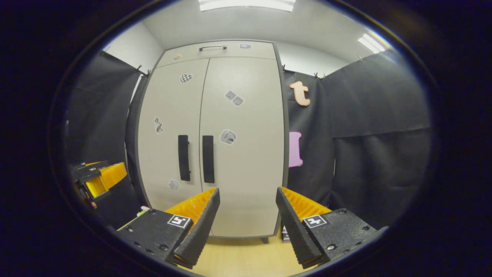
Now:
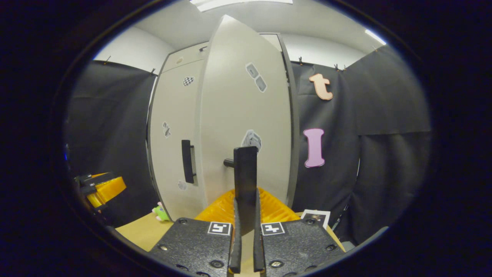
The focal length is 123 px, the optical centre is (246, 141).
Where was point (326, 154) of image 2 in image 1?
[304, 155]
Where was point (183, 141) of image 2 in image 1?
[180, 136]
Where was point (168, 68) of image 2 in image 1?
[164, 63]
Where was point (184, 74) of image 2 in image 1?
[181, 71]
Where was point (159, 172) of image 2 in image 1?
[147, 172]
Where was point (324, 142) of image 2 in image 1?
[301, 144]
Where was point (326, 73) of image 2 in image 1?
[306, 81]
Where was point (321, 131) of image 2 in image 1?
[299, 134]
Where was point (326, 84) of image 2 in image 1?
[304, 91]
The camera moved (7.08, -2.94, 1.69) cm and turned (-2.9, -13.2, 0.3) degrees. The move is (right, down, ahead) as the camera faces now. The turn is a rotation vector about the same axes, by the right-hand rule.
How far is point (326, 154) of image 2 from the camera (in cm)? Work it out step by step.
In image 1: (304, 155)
Lens distortion: too large to triangulate
Depth: about 77.6 cm
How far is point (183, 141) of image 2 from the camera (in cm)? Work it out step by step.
In image 1: (180, 136)
Lens distortion: too large to triangulate
Depth: about 31.0 cm
